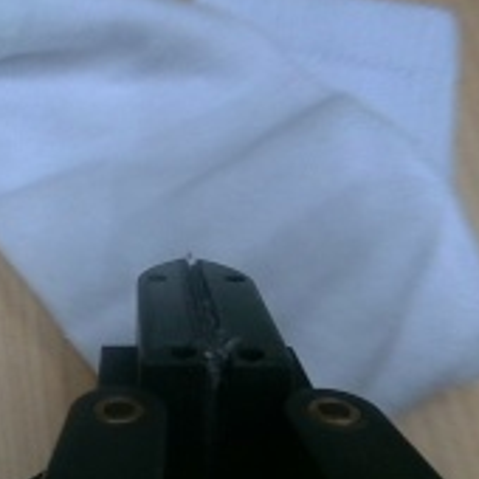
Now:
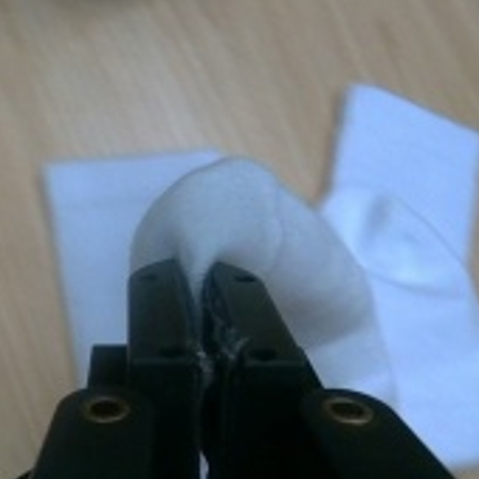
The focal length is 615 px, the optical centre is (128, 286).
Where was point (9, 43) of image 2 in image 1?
out of view
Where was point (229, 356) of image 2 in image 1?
on the gripper
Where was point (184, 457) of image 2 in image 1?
on the gripper
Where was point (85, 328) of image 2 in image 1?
hidden
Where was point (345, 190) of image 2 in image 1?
out of view
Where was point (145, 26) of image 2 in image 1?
out of view
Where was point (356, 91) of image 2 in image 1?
out of view
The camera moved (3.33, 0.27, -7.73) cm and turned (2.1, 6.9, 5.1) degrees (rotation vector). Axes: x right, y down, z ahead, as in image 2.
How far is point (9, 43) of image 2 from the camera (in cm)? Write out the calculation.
Match in image 1: out of view, so can't triangulate
Estimated depth ≈ 24.6 cm
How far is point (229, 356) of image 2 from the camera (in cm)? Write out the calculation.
Match in image 1: it moves with the camera, so can't triangulate
Estimated depth ≈ 8.1 cm
